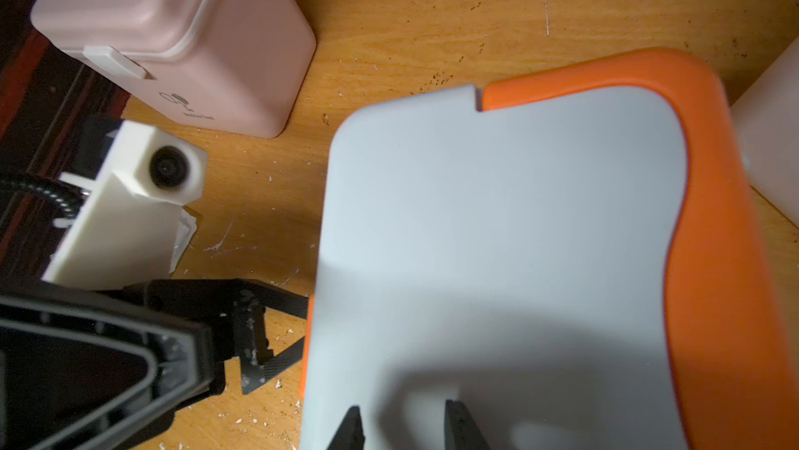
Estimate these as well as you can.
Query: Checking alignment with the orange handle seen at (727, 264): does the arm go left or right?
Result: Easy: right.
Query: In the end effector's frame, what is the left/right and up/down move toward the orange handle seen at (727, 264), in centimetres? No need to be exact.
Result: The gripper should go 9 cm right and 5 cm up.
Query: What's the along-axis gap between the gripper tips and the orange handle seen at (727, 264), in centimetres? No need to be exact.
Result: That'd be 1 cm.
